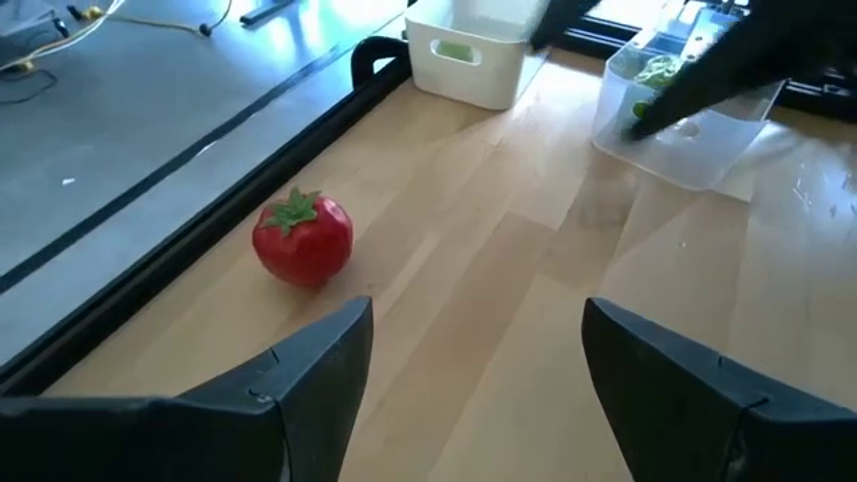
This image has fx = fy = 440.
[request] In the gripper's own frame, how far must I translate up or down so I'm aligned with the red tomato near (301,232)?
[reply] Move the gripper 1.4 in down.
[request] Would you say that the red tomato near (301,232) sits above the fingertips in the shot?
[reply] Yes.
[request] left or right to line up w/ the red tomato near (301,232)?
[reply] Easy: left.
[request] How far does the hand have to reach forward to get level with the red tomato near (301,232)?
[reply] Estimated 7.0 in.
